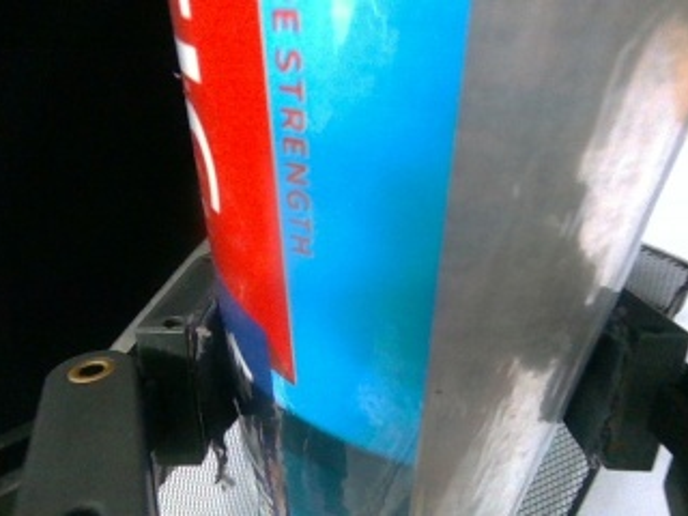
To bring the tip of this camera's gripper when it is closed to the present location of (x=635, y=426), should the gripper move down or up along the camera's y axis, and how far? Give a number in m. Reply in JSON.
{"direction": "down", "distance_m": 0.020}

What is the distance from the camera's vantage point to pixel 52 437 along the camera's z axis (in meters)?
0.054

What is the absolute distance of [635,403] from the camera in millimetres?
71

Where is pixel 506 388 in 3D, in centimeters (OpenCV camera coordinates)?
(2.2, 1.7, 6.3)

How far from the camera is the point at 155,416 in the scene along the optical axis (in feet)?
0.233

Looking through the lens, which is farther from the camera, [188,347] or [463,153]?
[188,347]

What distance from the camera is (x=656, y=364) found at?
0.226 feet

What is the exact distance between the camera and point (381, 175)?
1.80 inches

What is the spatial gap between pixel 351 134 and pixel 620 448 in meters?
0.066

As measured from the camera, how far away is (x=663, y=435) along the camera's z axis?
6.9 centimetres

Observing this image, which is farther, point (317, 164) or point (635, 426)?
point (635, 426)

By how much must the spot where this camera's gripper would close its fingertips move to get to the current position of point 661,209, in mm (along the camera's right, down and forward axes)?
(213, -40, 213)

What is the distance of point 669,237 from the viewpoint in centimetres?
31.5

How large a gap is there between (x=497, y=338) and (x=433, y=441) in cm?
1.8

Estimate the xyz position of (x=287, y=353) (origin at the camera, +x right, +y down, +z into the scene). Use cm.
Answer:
(-0.7, 1.2, 6.0)

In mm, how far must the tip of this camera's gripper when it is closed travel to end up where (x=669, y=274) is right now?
215

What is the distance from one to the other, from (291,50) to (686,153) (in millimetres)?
390

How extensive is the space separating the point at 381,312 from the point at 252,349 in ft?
0.070

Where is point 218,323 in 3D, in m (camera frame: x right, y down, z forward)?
(-0.020, 0.010, 0.074)

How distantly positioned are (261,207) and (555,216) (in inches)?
1.24

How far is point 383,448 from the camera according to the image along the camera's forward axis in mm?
64

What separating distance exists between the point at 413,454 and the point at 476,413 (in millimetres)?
11

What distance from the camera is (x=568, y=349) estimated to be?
65 millimetres

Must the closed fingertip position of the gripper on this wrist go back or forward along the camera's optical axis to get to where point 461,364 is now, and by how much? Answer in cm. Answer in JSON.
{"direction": "back", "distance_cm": 5.5}

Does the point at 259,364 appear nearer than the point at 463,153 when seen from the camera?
No
